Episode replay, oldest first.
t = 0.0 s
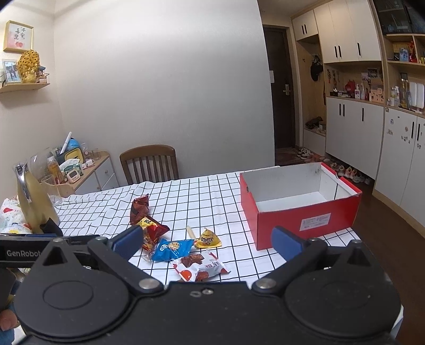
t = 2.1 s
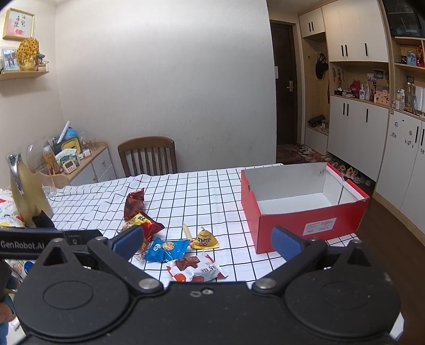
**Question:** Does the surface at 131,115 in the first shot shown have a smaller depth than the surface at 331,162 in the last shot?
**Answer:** yes

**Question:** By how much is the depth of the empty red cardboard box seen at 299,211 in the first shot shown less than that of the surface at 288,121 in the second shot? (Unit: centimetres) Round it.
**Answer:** 260 cm

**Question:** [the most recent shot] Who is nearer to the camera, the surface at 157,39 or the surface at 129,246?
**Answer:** the surface at 129,246

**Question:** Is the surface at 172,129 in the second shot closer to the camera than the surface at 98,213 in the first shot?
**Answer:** no

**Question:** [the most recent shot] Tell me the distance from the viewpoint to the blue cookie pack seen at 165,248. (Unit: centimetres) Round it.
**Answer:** 39 cm

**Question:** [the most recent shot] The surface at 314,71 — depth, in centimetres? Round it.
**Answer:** 245 cm

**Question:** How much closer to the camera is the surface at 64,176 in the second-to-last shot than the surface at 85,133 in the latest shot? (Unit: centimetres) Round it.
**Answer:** 37 cm

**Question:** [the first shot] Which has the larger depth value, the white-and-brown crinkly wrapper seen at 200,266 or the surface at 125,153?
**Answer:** the surface at 125,153

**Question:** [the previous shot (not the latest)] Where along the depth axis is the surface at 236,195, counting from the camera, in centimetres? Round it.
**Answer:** 66 cm

